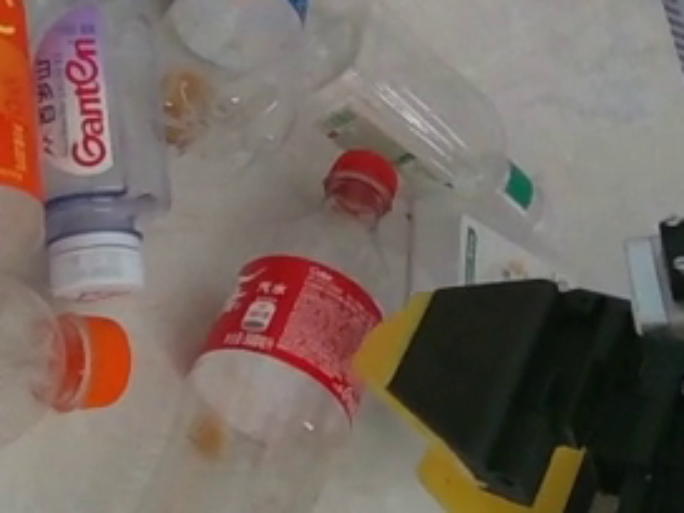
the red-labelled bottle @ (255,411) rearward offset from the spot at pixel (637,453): 6.1 cm
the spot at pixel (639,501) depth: 28.4 cm
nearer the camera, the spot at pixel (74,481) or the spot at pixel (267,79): the spot at pixel (74,481)
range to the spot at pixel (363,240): 42.3 cm
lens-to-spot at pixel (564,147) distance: 64.5 cm
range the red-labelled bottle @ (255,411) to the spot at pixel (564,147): 36.4 cm
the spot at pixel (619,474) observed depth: 29.4 cm
